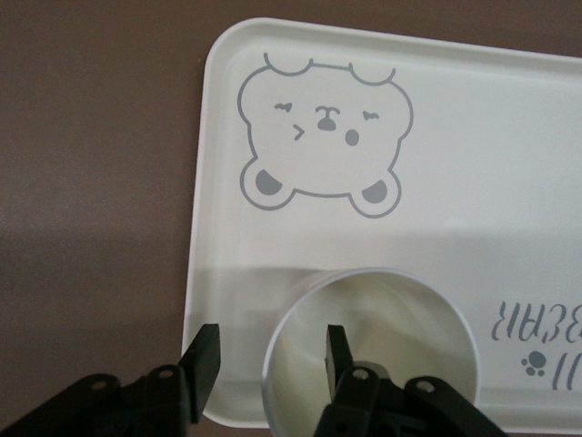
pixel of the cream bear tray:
<508, 182>
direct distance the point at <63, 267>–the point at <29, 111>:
9 cm
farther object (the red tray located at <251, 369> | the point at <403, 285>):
no red tray in view
